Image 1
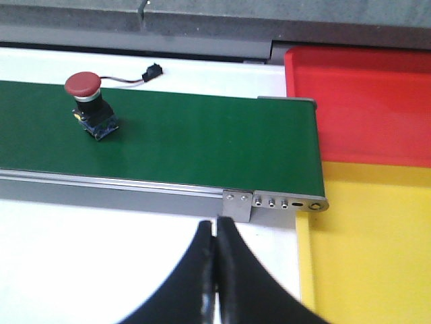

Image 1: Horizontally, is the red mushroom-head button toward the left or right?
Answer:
left
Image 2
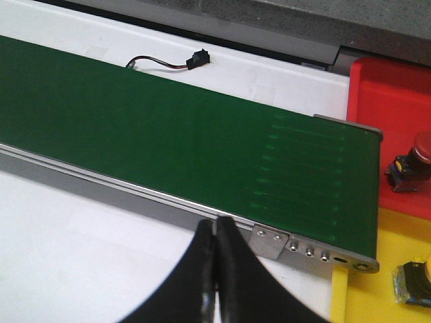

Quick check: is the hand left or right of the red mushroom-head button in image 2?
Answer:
left
